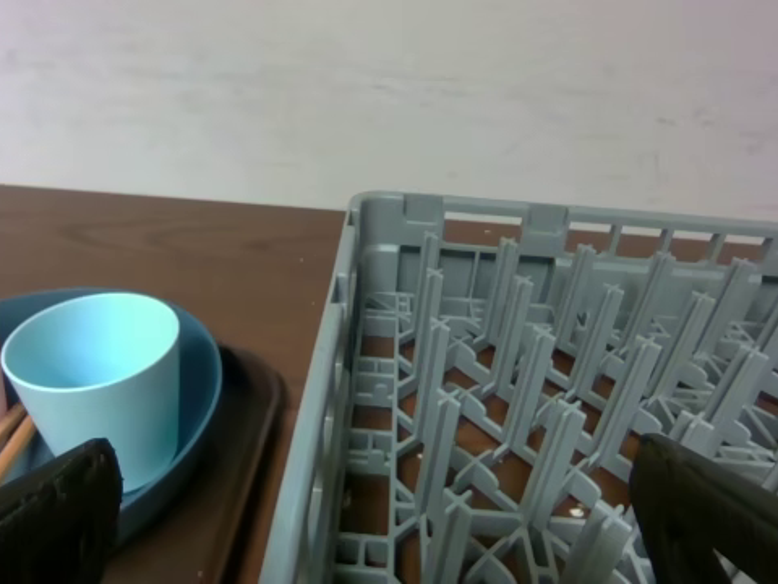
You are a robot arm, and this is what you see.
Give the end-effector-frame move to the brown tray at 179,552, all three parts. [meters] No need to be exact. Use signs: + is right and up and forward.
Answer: -0.09, -0.14, 0.10
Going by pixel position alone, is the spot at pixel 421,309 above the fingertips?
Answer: yes
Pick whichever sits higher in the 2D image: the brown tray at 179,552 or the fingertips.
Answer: the fingertips
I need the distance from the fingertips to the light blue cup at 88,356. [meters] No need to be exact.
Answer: 0.23
